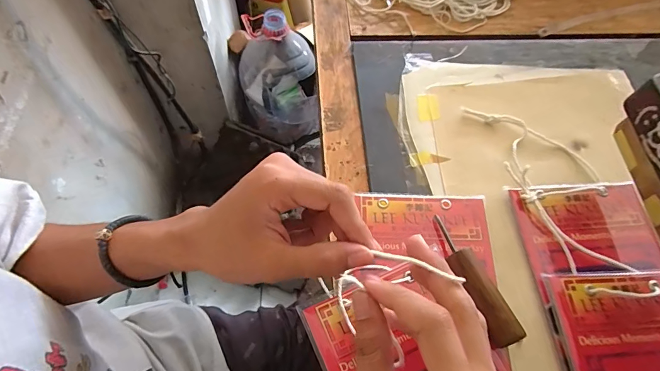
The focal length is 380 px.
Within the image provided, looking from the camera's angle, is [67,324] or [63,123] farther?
[63,123]

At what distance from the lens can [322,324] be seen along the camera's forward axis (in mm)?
258

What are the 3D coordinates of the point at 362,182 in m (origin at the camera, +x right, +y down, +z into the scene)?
(0.027, -0.002, 0.318)

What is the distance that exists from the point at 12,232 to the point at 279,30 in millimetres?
851

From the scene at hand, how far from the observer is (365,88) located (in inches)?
14.29

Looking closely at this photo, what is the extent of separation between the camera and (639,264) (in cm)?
28.6

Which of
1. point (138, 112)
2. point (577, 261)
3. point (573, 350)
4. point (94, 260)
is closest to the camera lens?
point (573, 350)

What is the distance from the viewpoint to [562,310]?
264 mm

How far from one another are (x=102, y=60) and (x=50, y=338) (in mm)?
730

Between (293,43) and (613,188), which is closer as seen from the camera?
(613,188)

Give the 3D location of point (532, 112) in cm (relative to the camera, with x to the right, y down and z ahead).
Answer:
(18.8, -6.7, 35.7)

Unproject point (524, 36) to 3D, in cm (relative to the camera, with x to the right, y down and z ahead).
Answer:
(20.8, -16.0, 41.1)

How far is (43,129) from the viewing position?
2.138 feet

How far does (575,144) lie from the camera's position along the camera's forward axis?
34.1 cm

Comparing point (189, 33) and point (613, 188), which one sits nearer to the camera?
point (613, 188)

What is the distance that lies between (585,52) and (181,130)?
1060 millimetres

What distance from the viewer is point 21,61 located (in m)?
0.603

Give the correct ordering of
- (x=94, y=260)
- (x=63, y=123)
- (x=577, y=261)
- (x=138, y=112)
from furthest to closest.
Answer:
(x=138, y=112)
(x=63, y=123)
(x=94, y=260)
(x=577, y=261)

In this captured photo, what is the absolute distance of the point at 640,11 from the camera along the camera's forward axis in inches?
17.36

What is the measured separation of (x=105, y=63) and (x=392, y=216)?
0.806 meters

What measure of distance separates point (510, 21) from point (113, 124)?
2.716 ft

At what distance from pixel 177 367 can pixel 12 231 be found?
211mm

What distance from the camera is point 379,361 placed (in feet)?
0.637
